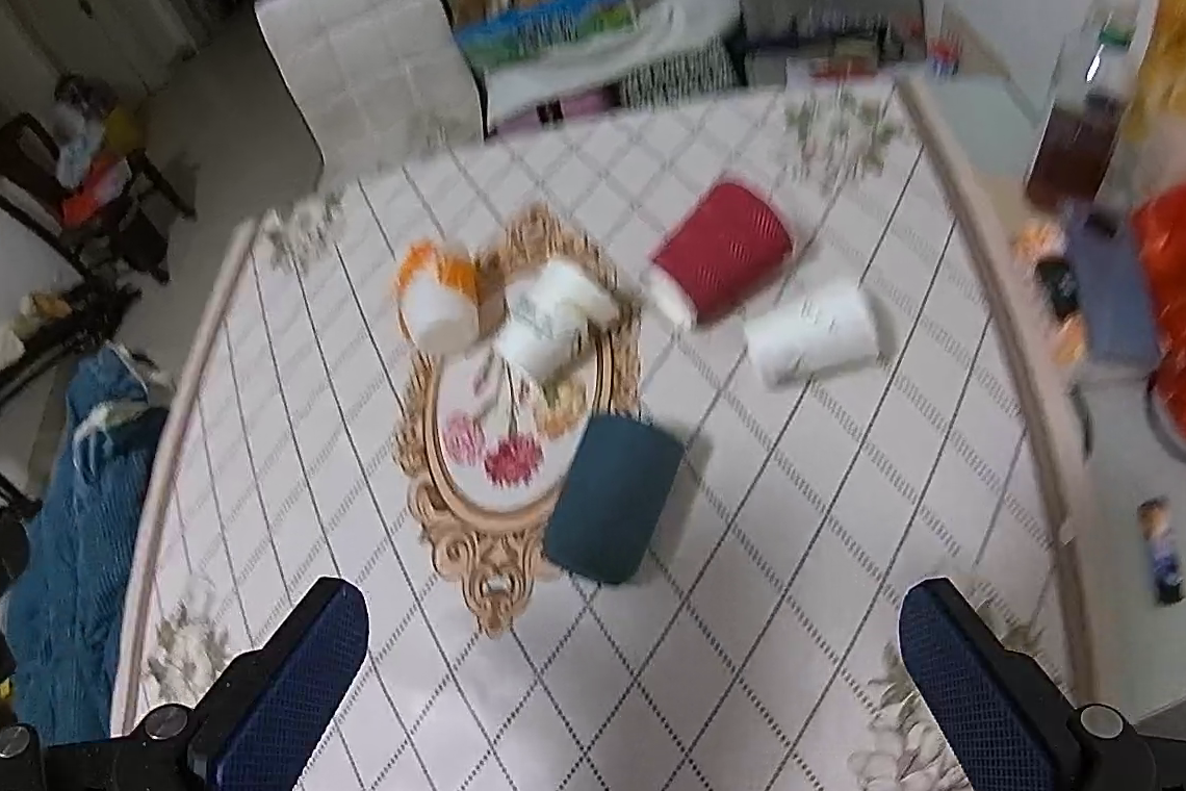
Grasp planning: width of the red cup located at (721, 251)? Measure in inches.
I'd say 3.4 in.
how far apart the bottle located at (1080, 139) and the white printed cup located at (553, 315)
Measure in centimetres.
Close to 49.5 cm.
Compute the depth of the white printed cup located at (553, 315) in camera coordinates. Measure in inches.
It's 19.5 in away.
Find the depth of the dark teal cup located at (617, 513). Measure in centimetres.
Depth: 41.3 cm.
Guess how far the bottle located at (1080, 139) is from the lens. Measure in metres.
0.438 m, roughly.
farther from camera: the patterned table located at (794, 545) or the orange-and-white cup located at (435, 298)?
The orange-and-white cup, by depth.
